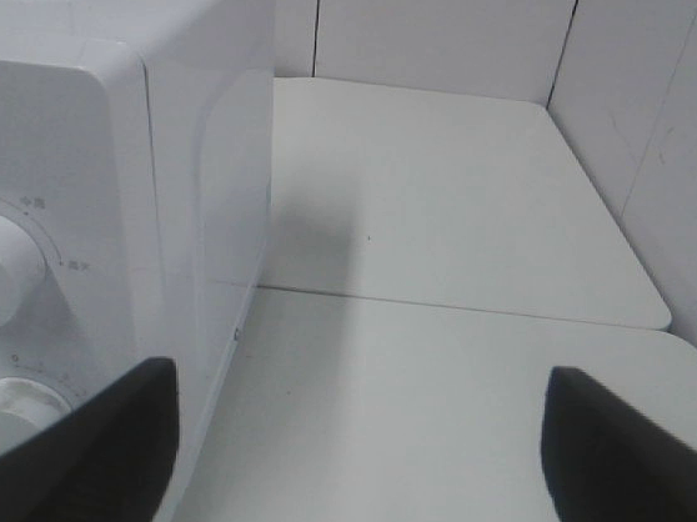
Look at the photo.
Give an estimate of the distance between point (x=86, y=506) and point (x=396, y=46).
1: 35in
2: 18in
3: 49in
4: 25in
1
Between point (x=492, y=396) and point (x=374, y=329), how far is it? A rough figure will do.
4in
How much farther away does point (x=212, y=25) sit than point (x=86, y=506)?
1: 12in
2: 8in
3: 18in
2
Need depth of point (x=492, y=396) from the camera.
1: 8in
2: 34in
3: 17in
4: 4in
3
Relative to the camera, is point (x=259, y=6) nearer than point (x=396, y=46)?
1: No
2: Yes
2
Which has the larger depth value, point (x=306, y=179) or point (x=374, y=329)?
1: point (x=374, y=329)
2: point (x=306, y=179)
2
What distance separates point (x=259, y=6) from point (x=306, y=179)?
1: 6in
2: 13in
2
